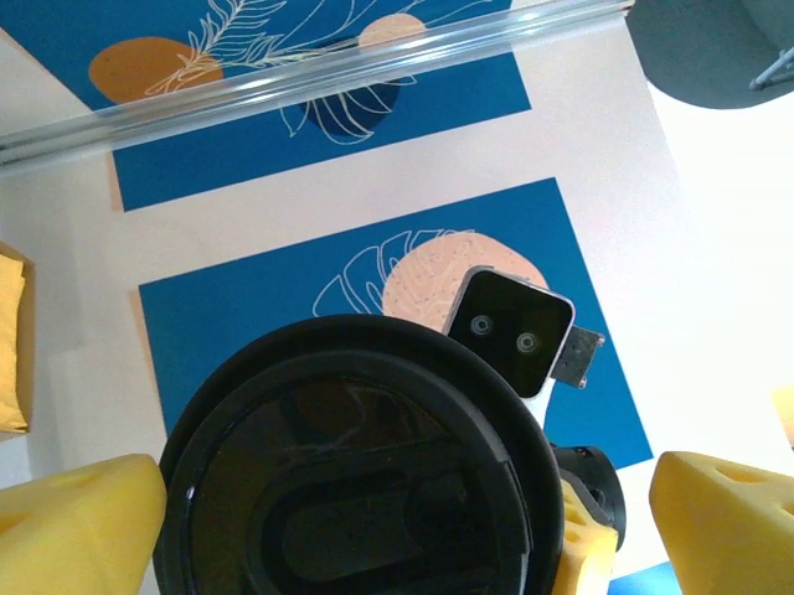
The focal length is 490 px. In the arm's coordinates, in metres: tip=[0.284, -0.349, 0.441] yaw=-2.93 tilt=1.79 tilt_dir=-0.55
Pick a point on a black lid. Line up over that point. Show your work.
Black lid: at (354, 477)
Where the gripper would land: (405, 478)
Offset right in the picture ≈ -0.003 m
Offset up in the picture ≈ -0.010 m
Picture right, in the arm's axes = (cos(yaw), sin(yaw)) = (cos(-2.93), sin(-2.93)) = (-0.978, -0.210)
Picture up, in the arm's axes = (-sin(yaw), cos(yaw)) = (0.210, -0.978)
Move = offset right × picture right + offset up × picture up = -0.003 × (-0.978, -0.210) + (-0.010) × (0.210, -0.978) = (0.001, 0.010) m
New position = tip + move = (0.284, -0.349) + (0.001, 0.010) = (0.285, -0.339) m
Length of the move = √(0.001² + 0.010²) = 0.010 m
Lined up before the move (within 0.02 m)? 0.010 < 0.02, so yes
